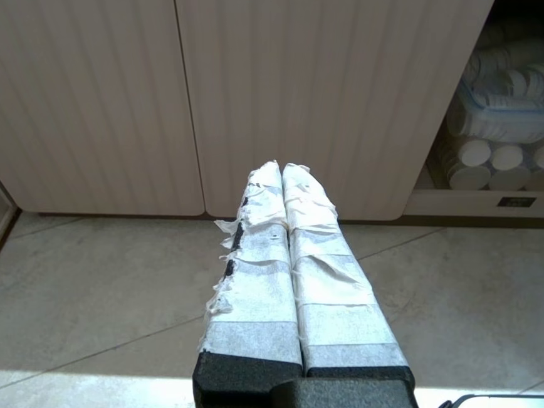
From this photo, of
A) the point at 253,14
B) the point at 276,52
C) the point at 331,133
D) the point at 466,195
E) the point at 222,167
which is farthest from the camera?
the point at 466,195

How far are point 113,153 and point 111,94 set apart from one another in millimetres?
138

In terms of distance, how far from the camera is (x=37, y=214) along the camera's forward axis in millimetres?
943

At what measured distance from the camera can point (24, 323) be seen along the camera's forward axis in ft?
2.52

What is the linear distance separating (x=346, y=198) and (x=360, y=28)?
1.195ft

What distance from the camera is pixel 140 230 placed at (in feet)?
3.04

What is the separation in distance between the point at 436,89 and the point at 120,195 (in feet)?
2.07

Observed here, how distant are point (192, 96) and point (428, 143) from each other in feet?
1.38

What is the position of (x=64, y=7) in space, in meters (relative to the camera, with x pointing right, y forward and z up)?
(-0.286, 0.541, 0.271)

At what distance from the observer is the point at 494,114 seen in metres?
0.76

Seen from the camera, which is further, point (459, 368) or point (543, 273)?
point (543, 273)

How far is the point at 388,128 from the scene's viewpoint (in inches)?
28.01

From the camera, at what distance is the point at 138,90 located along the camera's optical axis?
64.3 centimetres

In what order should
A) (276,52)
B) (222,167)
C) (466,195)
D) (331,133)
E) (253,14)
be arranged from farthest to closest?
(466,195) > (222,167) > (331,133) > (276,52) > (253,14)

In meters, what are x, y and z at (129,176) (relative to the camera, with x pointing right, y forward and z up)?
(-0.286, 0.801, 0.056)

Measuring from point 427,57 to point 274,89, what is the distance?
231 mm

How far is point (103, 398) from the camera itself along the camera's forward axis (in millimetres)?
688

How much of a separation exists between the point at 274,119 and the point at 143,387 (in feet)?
1.71

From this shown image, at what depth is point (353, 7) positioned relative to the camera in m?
0.55

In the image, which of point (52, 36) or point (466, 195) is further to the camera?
point (466, 195)

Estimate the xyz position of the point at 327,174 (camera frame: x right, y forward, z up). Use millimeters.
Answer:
(106, 794, 57)

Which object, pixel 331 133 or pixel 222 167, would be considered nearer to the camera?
pixel 331 133

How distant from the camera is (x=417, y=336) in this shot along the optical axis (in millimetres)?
791
